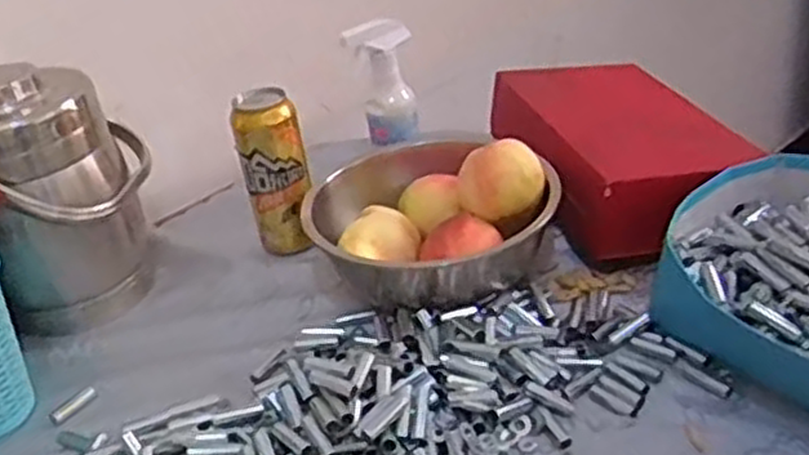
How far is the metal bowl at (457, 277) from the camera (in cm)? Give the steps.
Endpoints: (311, 242), (562, 186)
True size ≈ 24.0 cm
Size in the image = √((562 - 311)² + (242 - 186)²) = 257 px
Focal length ≈ 850 px
Distance from the camera = focal length × true size / size in the image = 850 × 24.0 / 257 = 79.4 cm
